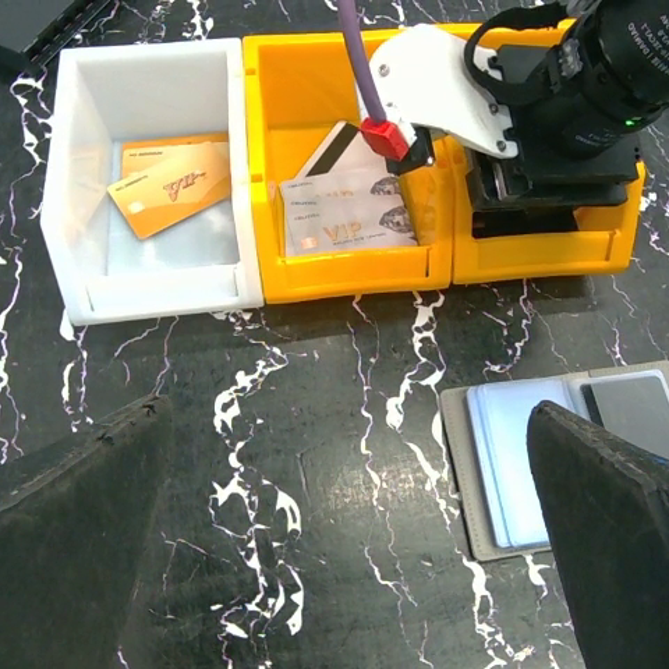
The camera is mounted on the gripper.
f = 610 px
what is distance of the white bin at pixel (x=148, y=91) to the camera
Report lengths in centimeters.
About 42.7 cm.
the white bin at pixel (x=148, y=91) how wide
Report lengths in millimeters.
The white bin at pixel (x=148, y=91): about 123 mm.
